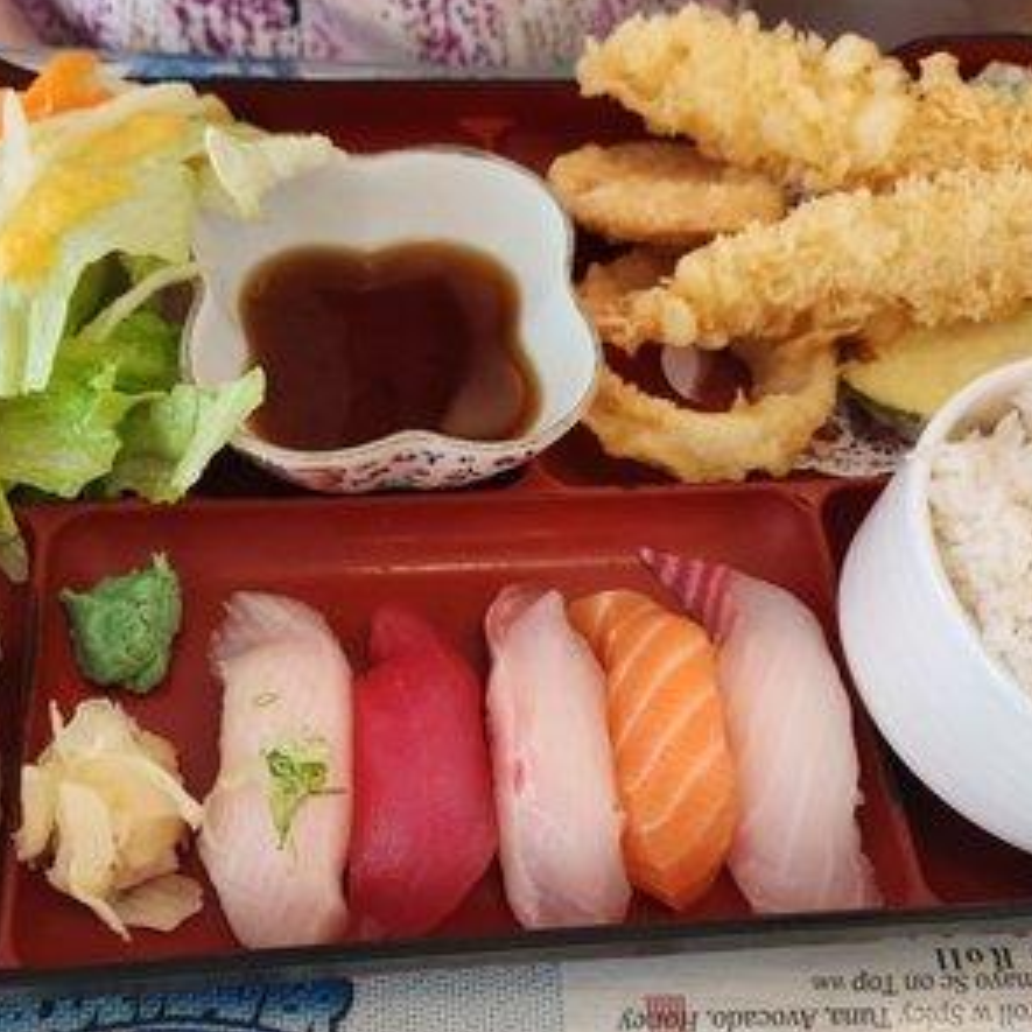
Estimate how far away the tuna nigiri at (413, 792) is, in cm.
32.1
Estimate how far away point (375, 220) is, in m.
0.396
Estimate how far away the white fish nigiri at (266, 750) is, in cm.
31.8
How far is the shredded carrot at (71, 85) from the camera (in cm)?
38.1
